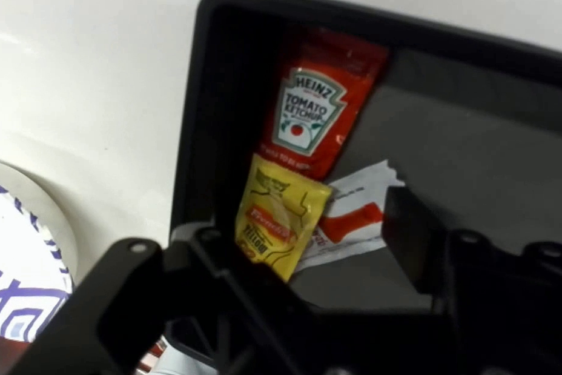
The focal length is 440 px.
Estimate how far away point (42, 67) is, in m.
0.23
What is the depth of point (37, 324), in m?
0.30
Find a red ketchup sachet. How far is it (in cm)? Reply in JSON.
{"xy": [312, 109], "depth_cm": 17.5}
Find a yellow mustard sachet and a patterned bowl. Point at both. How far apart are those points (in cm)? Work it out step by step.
Yellow mustard sachet: at (282, 214), depth ≈ 20.0 cm
Patterned bowl: at (1, 214), depth ≈ 31.0 cm
Difference across the image ≈ 18.3 cm
Depth difference = 31.0 - 20.0 = 11.0 cm
Straight-line distance = √(difference across the image² + depth difference²) = √(18.3² + 11.0²) = 21.4 cm
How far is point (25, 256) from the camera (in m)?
0.32
